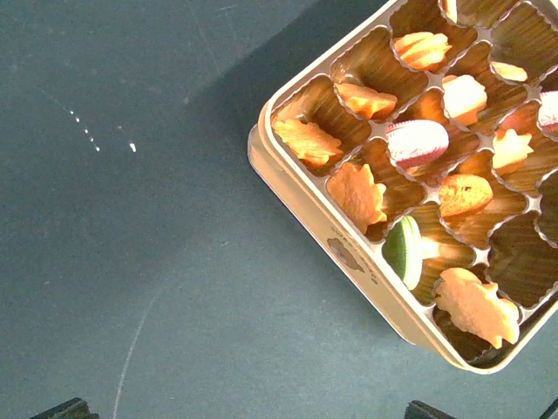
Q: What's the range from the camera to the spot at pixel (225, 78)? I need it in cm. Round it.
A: Looks like 24 centimeters.
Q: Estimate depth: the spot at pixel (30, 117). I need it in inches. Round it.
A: 8 inches.
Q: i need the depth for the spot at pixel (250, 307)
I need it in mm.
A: About 229 millimeters from the camera.
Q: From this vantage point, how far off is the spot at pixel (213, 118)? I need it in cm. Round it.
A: Approximately 23 centimeters.
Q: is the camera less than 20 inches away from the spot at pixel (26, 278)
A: Yes
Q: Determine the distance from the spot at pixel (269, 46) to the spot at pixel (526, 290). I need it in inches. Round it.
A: Roughly 8 inches.
